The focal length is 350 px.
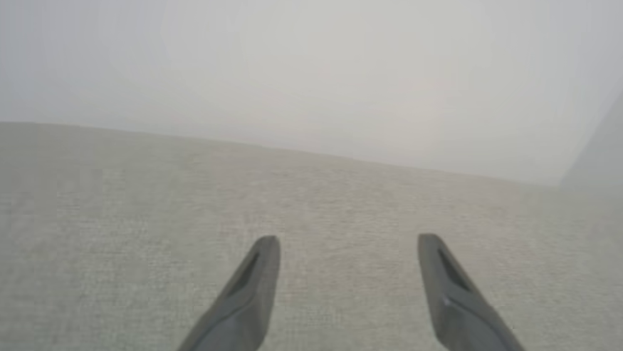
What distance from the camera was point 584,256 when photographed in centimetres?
28.9

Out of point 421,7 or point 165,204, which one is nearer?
point 165,204

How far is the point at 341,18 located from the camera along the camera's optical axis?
49.2cm

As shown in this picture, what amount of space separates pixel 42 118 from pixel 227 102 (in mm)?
258

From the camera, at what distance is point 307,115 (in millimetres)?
563

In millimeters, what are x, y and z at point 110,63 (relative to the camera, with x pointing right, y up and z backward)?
(-269, 149, -501)

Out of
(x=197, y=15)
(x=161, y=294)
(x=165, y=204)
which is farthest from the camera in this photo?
(x=197, y=15)

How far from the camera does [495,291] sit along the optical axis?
232 millimetres

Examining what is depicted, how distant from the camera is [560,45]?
1.764 feet

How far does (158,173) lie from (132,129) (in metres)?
0.293

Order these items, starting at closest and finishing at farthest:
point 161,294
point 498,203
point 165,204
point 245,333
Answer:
point 245,333 → point 161,294 → point 165,204 → point 498,203

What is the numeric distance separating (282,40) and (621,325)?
488mm

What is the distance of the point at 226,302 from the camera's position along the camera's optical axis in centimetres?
8.1

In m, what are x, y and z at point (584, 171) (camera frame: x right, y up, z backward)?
(0.560, 0.009, -0.655)

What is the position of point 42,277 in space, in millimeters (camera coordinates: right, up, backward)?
(-145, -55, -200)

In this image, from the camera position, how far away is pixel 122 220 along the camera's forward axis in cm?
24.5

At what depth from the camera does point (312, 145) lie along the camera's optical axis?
0.589m

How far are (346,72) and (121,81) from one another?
316 millimetres

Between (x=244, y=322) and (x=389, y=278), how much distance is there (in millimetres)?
166

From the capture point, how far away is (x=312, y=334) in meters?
0.186

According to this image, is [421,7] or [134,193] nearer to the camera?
[134,193]

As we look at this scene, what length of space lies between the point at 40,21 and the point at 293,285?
488 mm
